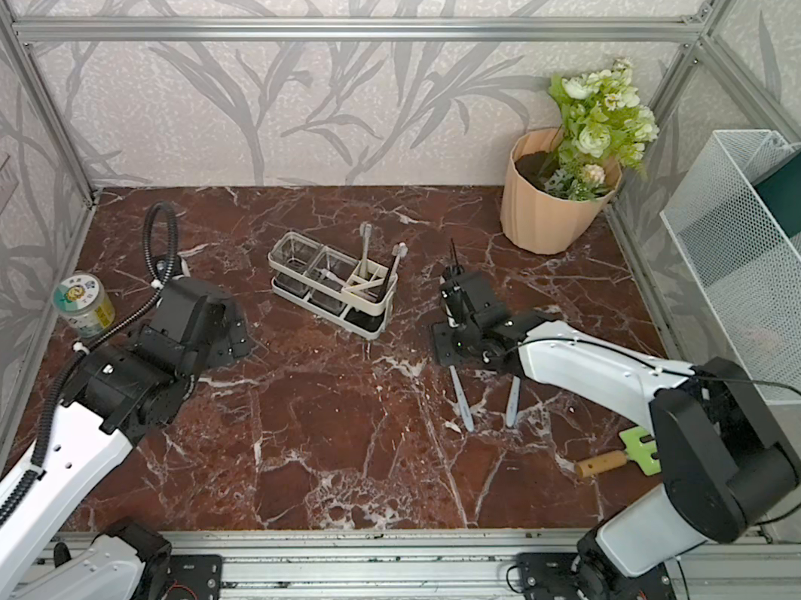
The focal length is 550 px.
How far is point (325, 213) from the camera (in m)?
1.192
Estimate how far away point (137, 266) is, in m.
1.114
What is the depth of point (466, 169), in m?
1.240
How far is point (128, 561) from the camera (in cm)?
62.0
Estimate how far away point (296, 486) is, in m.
0.838
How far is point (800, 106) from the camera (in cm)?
79.9
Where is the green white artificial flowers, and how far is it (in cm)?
(607, 132), 93.4 cm
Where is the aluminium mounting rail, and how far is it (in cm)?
(455, 578), 76.5 cm
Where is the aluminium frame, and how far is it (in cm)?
(716, 65), 94.8 cm
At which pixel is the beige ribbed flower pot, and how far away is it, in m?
(536, 218), 1.025 m
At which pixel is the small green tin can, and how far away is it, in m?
(81, 301), 0.951 m
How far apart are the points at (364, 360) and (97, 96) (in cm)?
72.0
